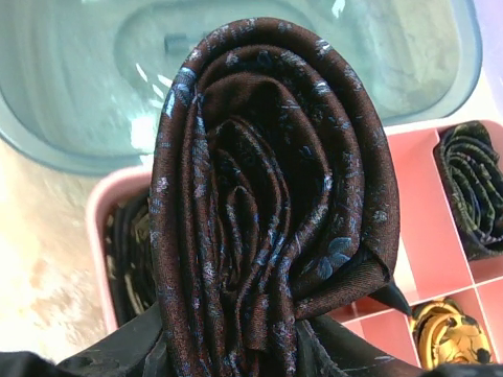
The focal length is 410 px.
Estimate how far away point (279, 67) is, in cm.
9.8
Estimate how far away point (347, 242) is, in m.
0.092
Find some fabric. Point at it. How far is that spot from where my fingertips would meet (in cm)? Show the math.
Where the fingertips would meet: at (236, 285), depth ~ 14.9 cm
Fabric: at (484, 206), depth ~ 31.5 cm
Ahead = object depth - fingertip depth = 31.5 - 14.9 = 16.6 cm
Right of the fingertips ~ 19.0 cm
Down from the fingertips ~ -4.1 cm
Straight-line distance = sqrt(ahead**2 + right**2 + down**2) = sqrt(16.6**2 + 19.0**2 + (-4.1)**2) = 25.6 cm
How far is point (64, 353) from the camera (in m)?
0.286
